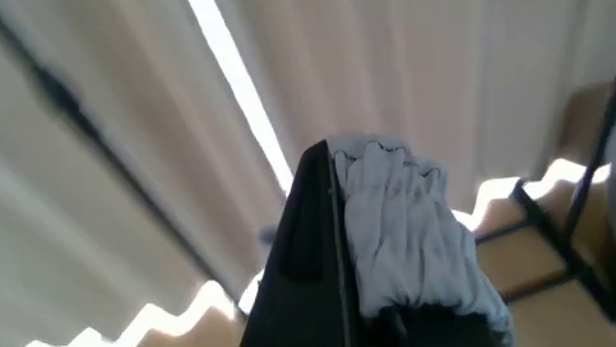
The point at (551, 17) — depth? 73.6 centimeters
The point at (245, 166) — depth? 81.6 centimeters
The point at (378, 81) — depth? 73.8 centimeters
